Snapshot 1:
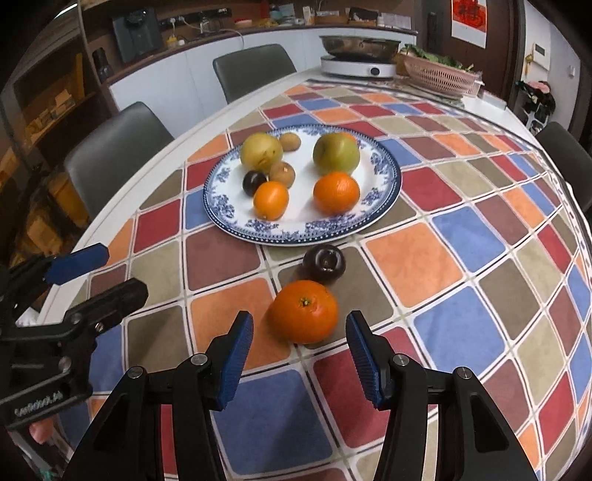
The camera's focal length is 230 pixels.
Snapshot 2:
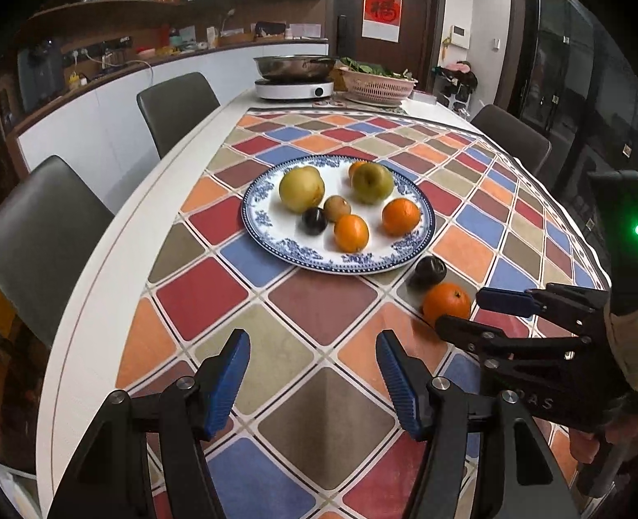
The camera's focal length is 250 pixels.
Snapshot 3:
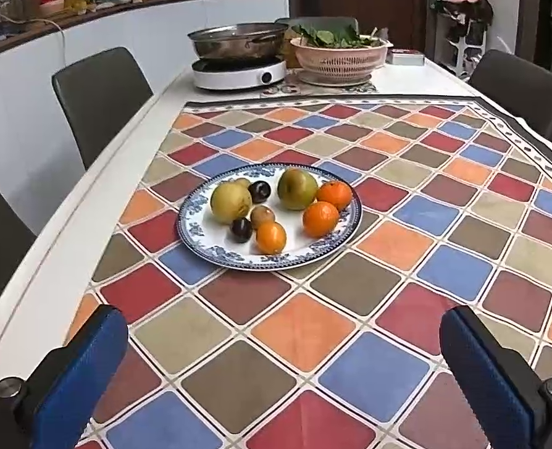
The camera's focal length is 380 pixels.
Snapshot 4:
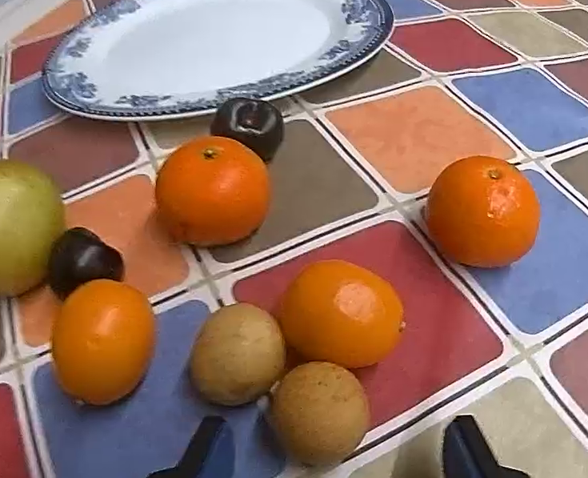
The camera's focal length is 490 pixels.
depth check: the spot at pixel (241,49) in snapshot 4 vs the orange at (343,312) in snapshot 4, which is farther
spot at pixel (241,49) in snapshot 4
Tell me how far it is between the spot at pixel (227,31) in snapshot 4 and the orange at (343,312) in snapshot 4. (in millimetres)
231
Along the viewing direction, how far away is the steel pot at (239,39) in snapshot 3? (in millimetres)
795
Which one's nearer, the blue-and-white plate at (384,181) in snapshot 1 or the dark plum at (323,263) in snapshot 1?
dark plum
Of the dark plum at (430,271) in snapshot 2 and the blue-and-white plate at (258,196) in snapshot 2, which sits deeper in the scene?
blue-and-white plate
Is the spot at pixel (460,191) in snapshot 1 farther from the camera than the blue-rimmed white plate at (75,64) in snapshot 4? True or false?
false
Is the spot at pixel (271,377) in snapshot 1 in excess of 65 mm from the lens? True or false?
true
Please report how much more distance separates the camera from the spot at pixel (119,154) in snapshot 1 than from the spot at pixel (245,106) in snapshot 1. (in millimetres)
78
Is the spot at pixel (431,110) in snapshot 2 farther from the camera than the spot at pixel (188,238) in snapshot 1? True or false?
true
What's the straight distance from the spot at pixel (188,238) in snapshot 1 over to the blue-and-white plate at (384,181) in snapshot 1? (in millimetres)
206
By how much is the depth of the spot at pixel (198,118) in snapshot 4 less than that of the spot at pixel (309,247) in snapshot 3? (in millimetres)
161
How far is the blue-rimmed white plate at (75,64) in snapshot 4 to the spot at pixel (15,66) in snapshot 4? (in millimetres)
85
